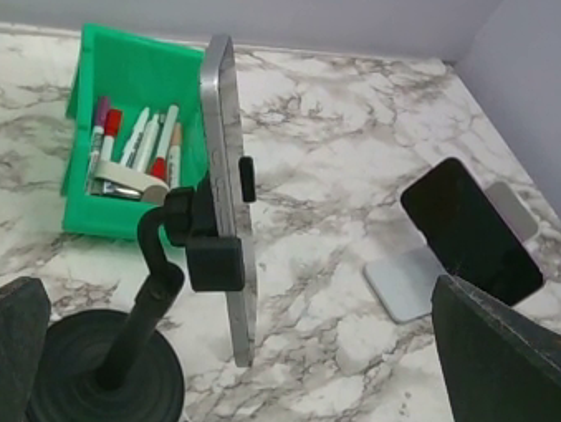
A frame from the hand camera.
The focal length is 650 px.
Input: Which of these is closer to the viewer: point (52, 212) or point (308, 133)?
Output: point (52, 212)
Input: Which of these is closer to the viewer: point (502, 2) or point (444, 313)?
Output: point (444, 313)
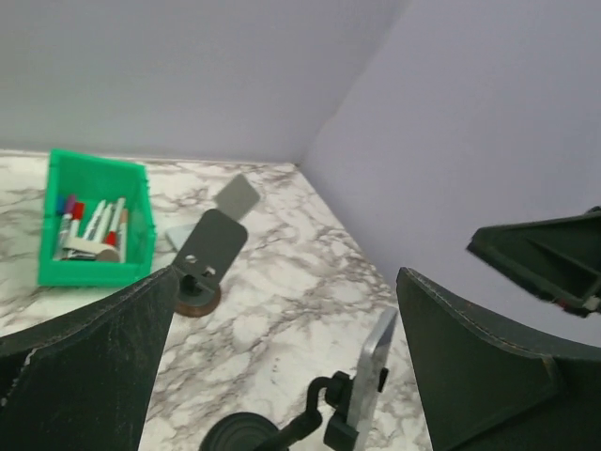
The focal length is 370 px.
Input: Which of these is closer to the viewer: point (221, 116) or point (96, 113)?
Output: point (96, 113)
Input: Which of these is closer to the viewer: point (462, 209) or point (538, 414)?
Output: point (538, 414)
